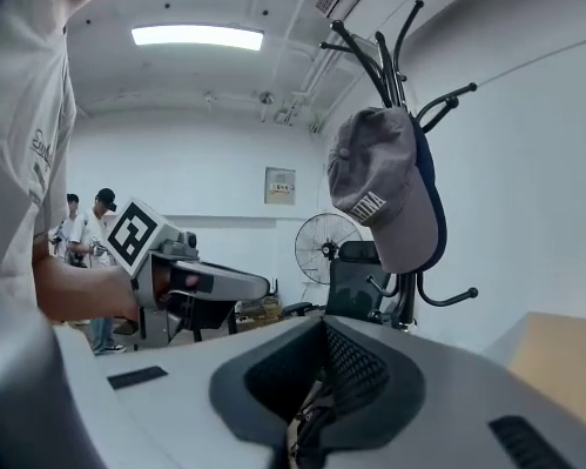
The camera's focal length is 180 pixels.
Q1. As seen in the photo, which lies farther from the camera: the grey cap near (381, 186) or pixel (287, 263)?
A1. pixel (287, 263)

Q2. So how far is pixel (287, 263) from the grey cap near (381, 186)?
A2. 2.48 m

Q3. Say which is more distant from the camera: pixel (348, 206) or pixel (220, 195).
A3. pixel (220, 195)

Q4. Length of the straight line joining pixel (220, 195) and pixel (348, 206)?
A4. 2.44 m

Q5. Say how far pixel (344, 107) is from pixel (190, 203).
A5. 2.44 m

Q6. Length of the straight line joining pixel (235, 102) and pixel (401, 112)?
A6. 2.74 m

